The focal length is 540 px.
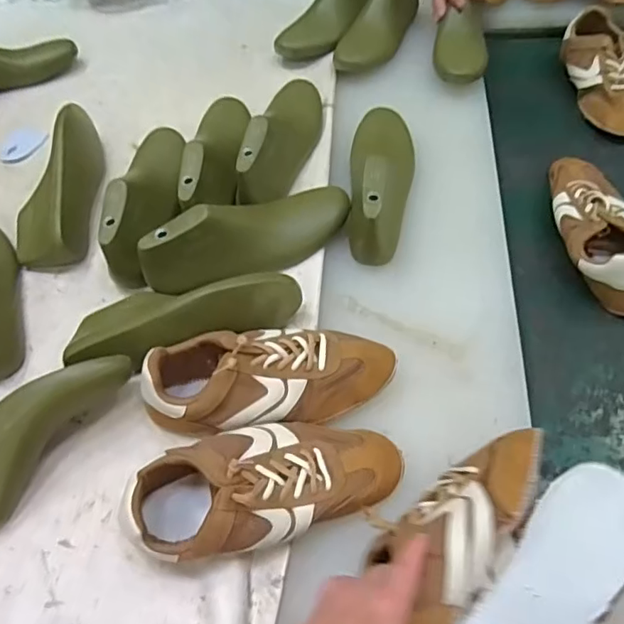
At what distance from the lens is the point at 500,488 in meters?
0.439

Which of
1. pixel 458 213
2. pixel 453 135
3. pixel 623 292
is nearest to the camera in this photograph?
pixel 623 292

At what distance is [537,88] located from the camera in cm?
90.7

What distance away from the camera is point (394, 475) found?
1.677 ft

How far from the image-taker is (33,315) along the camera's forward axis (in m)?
0.676

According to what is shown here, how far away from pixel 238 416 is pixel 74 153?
0.460 metres

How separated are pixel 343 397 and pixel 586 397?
0.922ft

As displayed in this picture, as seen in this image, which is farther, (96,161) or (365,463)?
(96,161)

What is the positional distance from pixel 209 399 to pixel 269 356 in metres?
0.073

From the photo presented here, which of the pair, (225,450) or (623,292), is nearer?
(225,450)

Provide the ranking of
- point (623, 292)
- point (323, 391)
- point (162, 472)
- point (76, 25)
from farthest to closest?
point (76, 25), point (623, 292), point (323, 391), point (162, 472)

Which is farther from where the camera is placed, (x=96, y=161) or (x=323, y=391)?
(x=96, y=161)

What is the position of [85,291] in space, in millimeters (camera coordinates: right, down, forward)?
(-292, -26, 700)

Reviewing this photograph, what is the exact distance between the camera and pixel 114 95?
933 millimetres

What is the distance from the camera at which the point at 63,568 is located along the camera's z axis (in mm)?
506

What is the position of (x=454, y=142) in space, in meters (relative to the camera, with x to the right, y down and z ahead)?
(0.208, -0.248, 0.792)

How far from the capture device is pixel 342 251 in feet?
2.256

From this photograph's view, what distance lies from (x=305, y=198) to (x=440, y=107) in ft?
1.022

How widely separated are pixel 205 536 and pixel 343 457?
14.0cm

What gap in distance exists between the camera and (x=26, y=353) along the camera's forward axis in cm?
63.9

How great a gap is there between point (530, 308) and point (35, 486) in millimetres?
594

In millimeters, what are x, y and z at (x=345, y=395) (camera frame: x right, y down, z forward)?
(33, 85, 549)

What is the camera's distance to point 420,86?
861 mm
